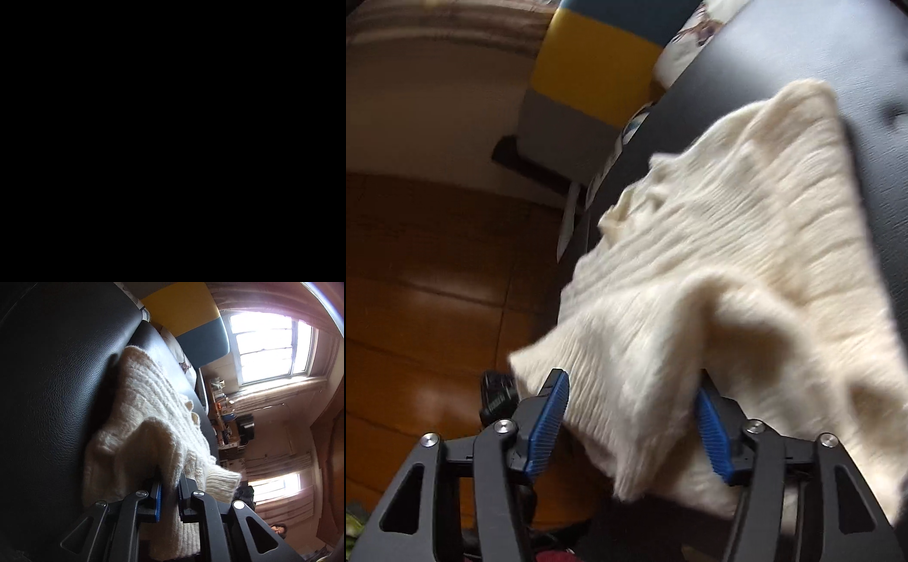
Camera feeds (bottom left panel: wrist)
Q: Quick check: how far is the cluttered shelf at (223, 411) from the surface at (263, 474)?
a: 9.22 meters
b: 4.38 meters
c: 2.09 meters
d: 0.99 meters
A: c
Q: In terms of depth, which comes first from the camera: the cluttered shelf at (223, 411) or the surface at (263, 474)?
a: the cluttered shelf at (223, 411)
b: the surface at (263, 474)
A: a
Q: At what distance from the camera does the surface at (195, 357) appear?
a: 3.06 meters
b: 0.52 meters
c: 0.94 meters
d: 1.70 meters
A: c
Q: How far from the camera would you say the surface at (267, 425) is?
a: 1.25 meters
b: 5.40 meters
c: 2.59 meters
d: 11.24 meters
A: c
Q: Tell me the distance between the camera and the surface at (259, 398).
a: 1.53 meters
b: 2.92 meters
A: a
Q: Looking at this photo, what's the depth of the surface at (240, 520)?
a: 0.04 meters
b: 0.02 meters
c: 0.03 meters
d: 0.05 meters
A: d
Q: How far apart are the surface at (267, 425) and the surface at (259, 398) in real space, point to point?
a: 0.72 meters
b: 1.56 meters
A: b
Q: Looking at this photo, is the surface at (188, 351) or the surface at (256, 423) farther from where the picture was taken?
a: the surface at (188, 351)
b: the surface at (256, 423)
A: b
